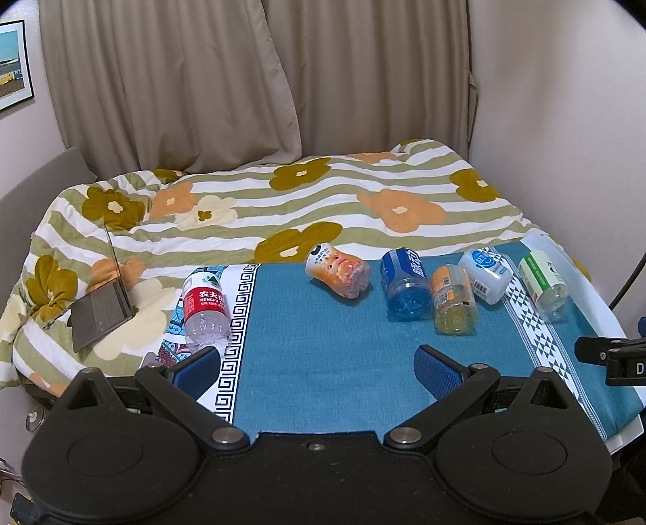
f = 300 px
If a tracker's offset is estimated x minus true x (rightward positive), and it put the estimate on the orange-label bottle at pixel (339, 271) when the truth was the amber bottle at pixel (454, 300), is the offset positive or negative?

Negative.

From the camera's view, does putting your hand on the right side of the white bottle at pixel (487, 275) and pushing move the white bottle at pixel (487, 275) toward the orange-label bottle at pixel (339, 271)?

Yes.

